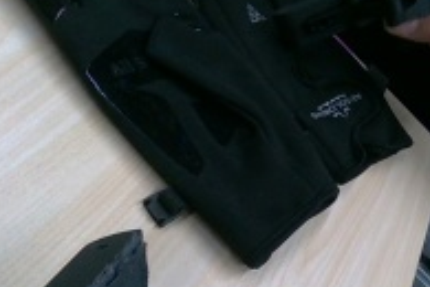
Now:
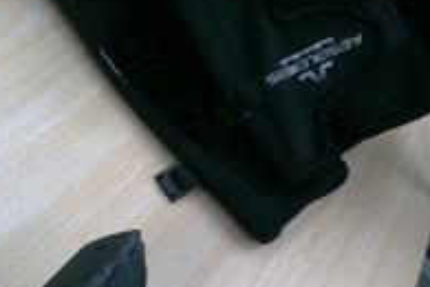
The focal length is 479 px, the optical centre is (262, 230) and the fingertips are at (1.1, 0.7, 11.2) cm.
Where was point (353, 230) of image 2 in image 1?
[344, 249]
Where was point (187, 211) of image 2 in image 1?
[175, 236]
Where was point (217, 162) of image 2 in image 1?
[206, 185]
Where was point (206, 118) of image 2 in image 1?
[194, 139]
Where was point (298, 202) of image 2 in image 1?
[290, 223]
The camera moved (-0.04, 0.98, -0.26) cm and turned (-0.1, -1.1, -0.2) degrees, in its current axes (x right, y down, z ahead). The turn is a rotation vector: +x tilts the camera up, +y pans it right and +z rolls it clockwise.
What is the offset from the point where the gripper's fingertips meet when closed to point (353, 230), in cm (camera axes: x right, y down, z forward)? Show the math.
In image 1: (344, 249)
Lens distortion: small
With the camera's turn undone = (344, 249) rotated by (0.1, 1.1, 0.2) degrees = (353, 249)
Disparity in y = 249 − 230 = 19 px
Pixels from centre = 249 − 230 = 19 px
Depth = (focal length × move down − pixels from centre × move ahead) ÷ disparity = (479 × 0.98 − 19 × (-0.26)) ÷ 19 = (469.42 − (-4.94)) ÷ 19 = 474.36 ÷ 19 = 25.0 cm
Right of the camera = (x − centre x) × depth ÷ focal length = (353 − 262) × 25.0 ÷ 479 = 4.7 cm
Down from the camera = (y − centre y) × depth ÷ focal length = (230 − 230) × 25.0 ÷ 479 = 0.0 cm
From the fingertips = (right, down, depth) − fingertips = (4.7, 0.0, 25.0) − (1.1, 0.7, 11.2) = (3.6, -0.7, 13.8) cm
Between the fingers? no
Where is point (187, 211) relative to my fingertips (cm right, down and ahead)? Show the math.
In image 1: (175, 236)
Lens distortion: small
With the camera's turn undone = (175, 236) rotated by (0.1, 1.1, 0.2) degrees = (184, 235)
Disparity in y = 235 − 211 = 24 px
Pixels from centre = 235 − 230 = 5 px
Depth = (focal length × move down − pixels from centre × move ahead) ÷ disparity = (479 × 0.98 − 5 × (-0.26)) ÷ 24 = (469.42 − (-1.3)) ÷ 24 = 470.72 ÷ 24 = 19.6 cm
Right of the camera = (x − centre x) × depth ÷ focal length = (187 − 262) × 19.6 ÷ 479 = -3.1 cm
Down from the camera = (y − centre y) × depth ÷ focal length = (211 − 230) × 19.6 ÷ 479 = -0.8 cm
From the fingertips = (right, down, depth) − fingertips = (-3.1, -0.8, 19.6) − (1.1, 0.7, 11.2) = (-4.2, -1.5, 8.4) cm
Between the fingers? no
